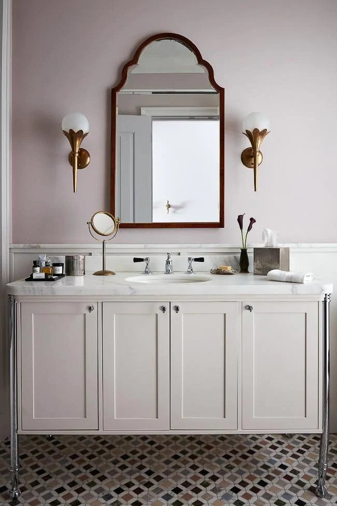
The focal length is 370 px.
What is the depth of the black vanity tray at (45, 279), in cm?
176.5
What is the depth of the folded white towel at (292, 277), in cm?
167.1
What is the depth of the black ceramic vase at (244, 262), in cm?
207.4
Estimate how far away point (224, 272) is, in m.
2.002
